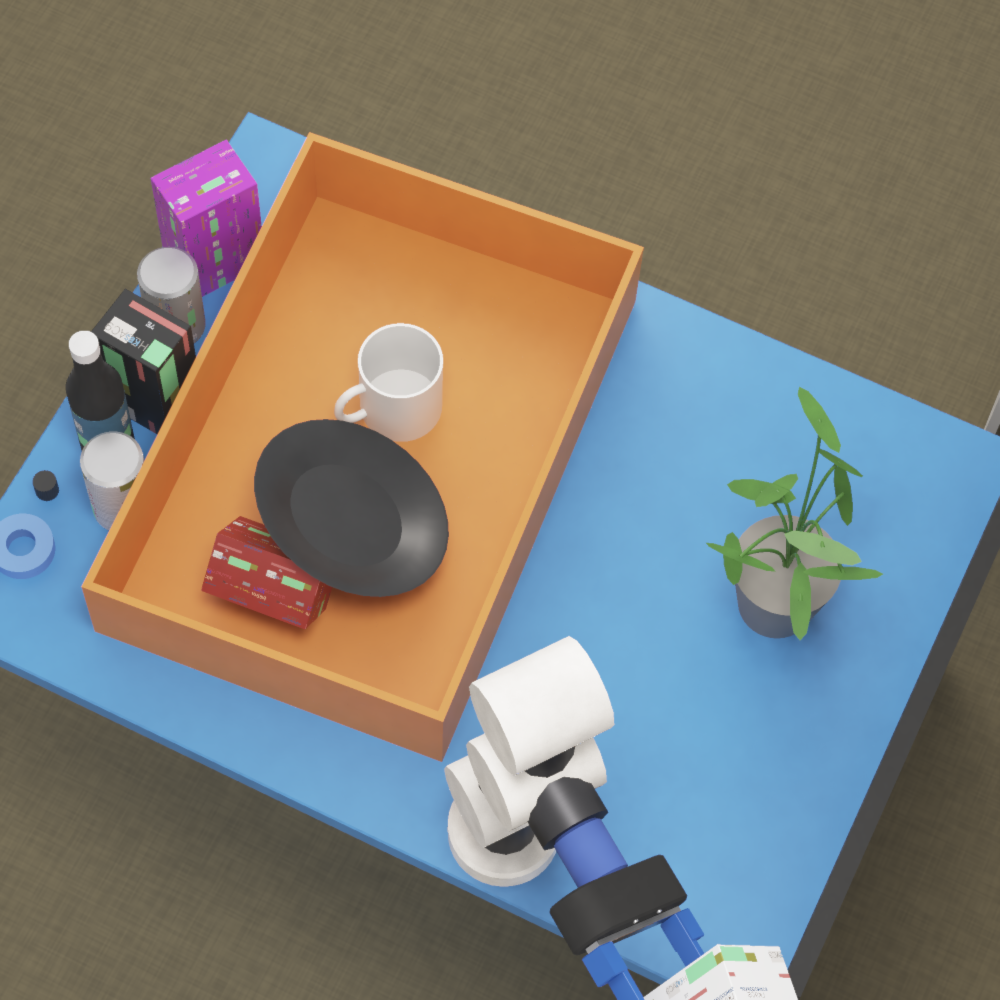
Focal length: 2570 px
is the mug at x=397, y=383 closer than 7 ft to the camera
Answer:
No
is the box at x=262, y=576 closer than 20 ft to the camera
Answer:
Yes
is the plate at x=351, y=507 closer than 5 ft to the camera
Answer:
No
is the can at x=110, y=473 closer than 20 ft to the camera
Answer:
Yes
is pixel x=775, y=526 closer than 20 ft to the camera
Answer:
Yes
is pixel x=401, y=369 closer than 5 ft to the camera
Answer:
No
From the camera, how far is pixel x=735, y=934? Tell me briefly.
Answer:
Depth: 8.6 ft.
